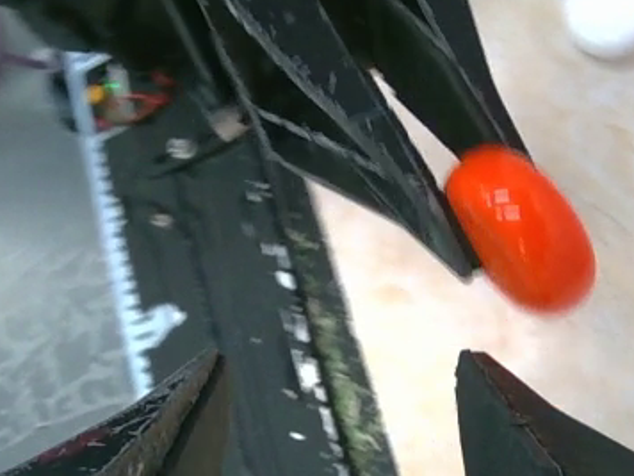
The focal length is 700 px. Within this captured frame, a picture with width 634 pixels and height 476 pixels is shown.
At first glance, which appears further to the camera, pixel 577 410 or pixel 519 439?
pixel 577 410

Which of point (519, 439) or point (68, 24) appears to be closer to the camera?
point (519, 439)

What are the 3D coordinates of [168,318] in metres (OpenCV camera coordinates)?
(-0.097, 0.053, 0.463)

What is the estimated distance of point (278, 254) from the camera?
17.43 inches

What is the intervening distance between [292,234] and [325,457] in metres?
0.137

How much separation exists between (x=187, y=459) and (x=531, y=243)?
0.327 ft

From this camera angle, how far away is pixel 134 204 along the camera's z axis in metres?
0.490

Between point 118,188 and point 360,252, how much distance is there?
186mm

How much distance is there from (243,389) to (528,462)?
0.361 m

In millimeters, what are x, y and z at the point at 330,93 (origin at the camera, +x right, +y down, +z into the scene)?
(3, -35, 173)

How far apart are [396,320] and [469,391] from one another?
274 millimetres

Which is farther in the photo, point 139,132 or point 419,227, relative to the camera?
point 139,132

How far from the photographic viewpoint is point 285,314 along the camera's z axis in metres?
0.434

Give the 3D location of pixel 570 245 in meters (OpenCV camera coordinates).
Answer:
(0.063, 0.002, 0.170)

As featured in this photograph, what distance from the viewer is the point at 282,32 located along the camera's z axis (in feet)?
0.544

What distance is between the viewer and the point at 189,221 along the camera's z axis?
0.470 metres

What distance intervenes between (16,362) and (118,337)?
9.0 centimetres

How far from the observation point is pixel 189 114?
1.574ft

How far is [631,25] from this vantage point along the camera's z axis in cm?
35.6

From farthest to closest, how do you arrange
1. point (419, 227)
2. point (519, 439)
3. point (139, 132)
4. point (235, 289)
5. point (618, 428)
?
point (139, 132) → point (235, 289) → point (618, 428) → point (419, 227) → point (519, 439)

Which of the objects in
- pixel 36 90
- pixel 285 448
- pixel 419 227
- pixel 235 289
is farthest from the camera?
pixel 36 90

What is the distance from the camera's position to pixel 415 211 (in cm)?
18.5

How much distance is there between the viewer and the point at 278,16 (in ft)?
0.540
